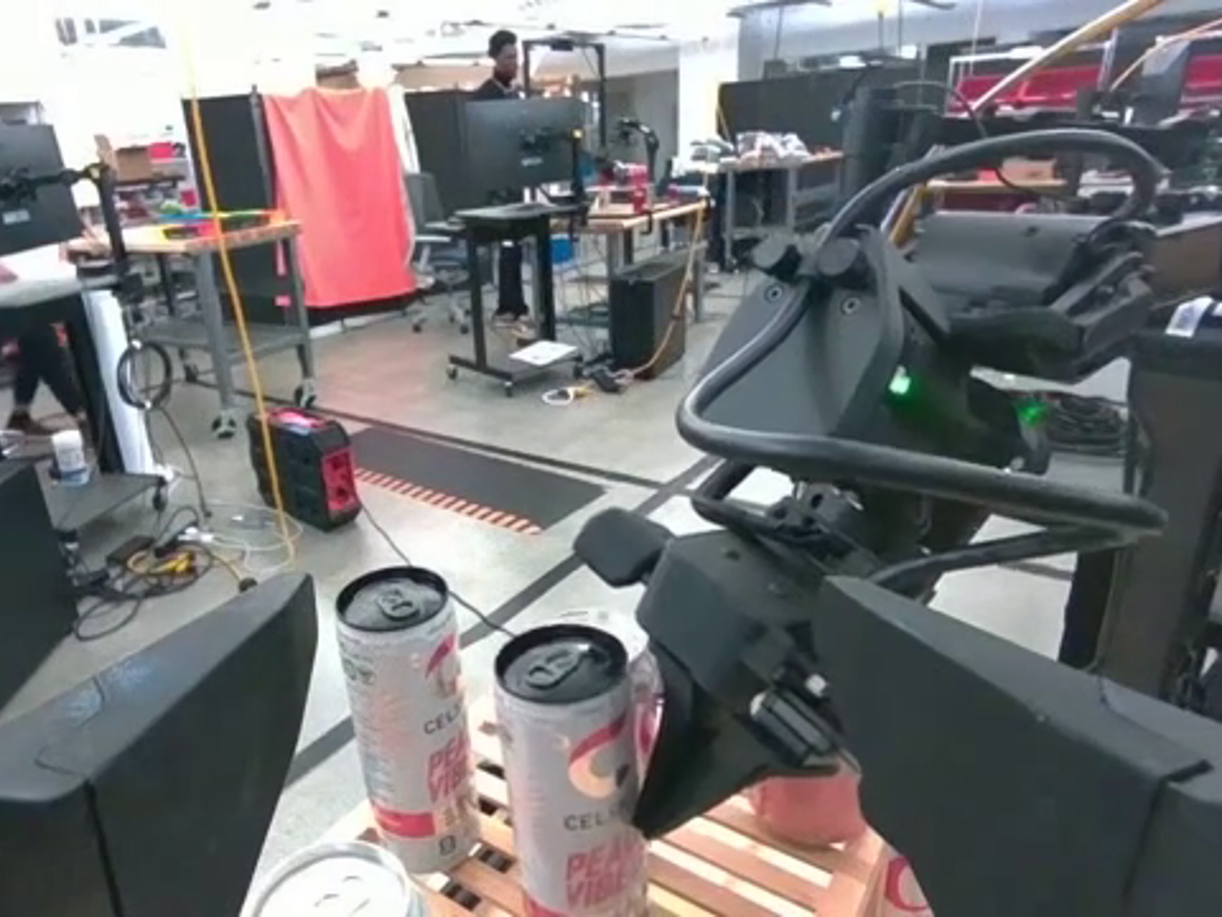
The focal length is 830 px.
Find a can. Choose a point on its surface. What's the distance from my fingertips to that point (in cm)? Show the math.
Where the fingertips would meet: pixel (569, 610), depth ≈ 11.0 cm
Can: pixel (563, 663), depth ≈ 33.4 cm
Forward = object depth - fingertip depth = 33.4 - 11.0 = 22.4 cm
Right of the fingertips ≈ 1.8 cm
Down from the fingertips ≈ 6.1 cm
Total distance = sqrt(forward^2 + right^2 + down^2) = sqrt(22.4^2 + 1.8^2 + 6.1^2) = 23.3 cm
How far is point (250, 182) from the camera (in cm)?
496.0
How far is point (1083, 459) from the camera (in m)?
0.907
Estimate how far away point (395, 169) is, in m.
5.663
